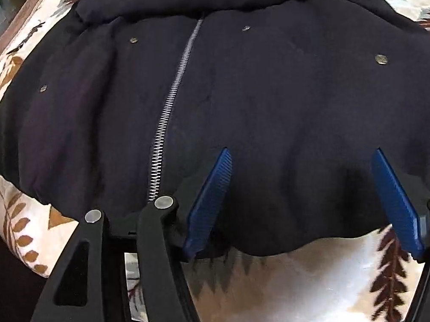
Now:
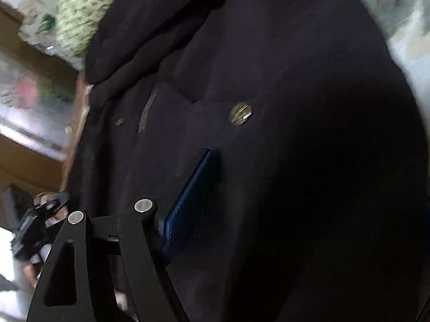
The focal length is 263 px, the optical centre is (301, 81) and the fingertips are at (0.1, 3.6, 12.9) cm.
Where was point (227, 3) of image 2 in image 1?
[310, 3]
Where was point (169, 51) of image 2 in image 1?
[230, 8]
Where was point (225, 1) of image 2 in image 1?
[307, 0]
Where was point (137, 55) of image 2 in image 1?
out of view
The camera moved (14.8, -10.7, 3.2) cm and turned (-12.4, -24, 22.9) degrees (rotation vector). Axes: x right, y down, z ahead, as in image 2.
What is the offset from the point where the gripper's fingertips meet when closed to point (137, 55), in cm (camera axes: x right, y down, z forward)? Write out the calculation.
Match in image 1: out of view, so can't triangulate
Estimated depth ≈ 28.2 cm
Right of the camera ≈ -20.6 cm
Down from the camera ≈ -3.2 cm
Offset = (right, down, depth) − fingertips = (-20.6, -3.2, 28.2) − (0.1, 3.6, 12.9) = (-20.7, -6.8, 15.3) cm
If I closed now, would that point be between the fingertips? no
